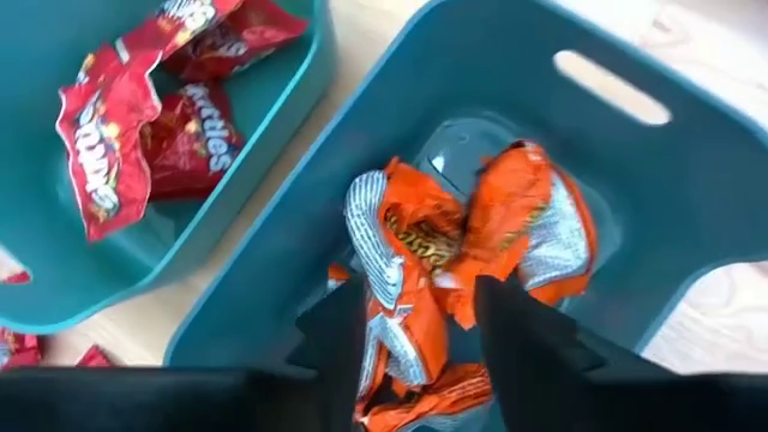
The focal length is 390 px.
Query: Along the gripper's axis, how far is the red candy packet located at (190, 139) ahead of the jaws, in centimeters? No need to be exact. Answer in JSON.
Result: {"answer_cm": 10}
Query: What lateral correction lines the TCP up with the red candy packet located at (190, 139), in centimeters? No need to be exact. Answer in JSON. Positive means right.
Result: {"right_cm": -11}
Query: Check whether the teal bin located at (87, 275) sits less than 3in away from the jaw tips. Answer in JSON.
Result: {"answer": false}
